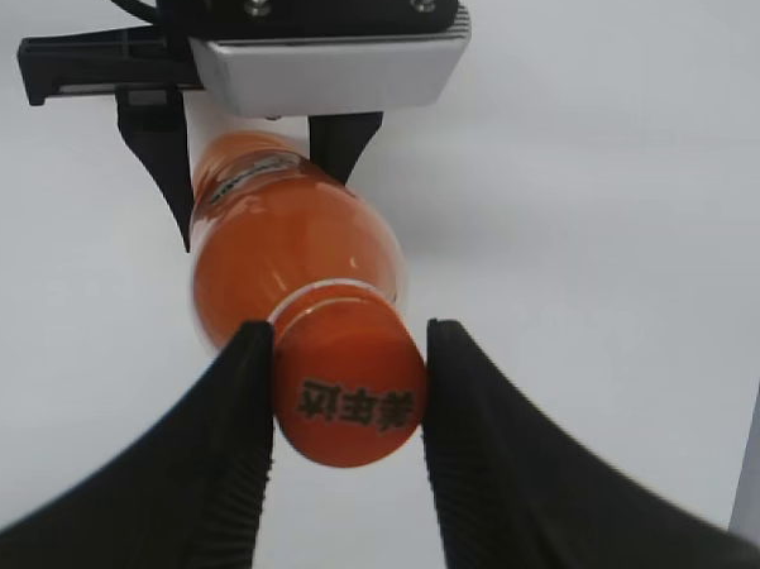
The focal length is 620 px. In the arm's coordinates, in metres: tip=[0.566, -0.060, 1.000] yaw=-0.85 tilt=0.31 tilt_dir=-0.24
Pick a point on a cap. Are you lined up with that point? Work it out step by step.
Cap: at (345, 396)
Where the gripper would land: (352, 372)
Error right in the image ≈ -0.004 m
Error up in the image ≈ 0.003 m
Image right, in the arm's axes = (cos(yaw), sin(yaw)) = (cos(-0.85), sin(-0.85)) = (0.660, -0.751)
Image up, in the arm's axes = (-sin(yaw), cos(yaw)) = (0.751, 0.660)
Move = error right * image right + error up * image up = -0.004 * (0.660, -0.751) + 0.003 * (0.751, 0.660) = (0.000, 0.005) m
Goal = tip + move = (0.566, -0.060) + (0.000, 0.005) = (0.566, -0.055) m
Distance to move = sqrt(0.000^2 + 0.005^2) = 0.005 m
Lined up (within 0.02 m)? 0.005 < 0.02, so yes
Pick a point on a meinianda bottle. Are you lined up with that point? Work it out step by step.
Meinianda bottle: at (282, 244)
Where the gripper would land: (352, 372)
Error right in the image ≈ -0.008 m
Error up in the image ≈ 0.019 m
Image right, in the arm's axes = (cos(yaw), sin(yaw)) = (cos(-0.85), sin(-0.85)) = (0.660, -0.751)
Image up, in the arm's axes = (-sin(yaw), cos(yaw)) = (0.751, 0.660)
Move = error right * image right + error up * image up = -0.008 * (0.660, -0.751) + 0.019 * (0.751, 0.660) = (0.009, 0.019) m
Goal = tip + move = (0.566, -0.060) + (0.009, 0.019) = (0.575, -0.041) m
Distance to move = sqrt(0.009^2 + 0.019^2) = 0.021 m
Lined up (within 0.02 m)? 0.021 >= 0.02, so no
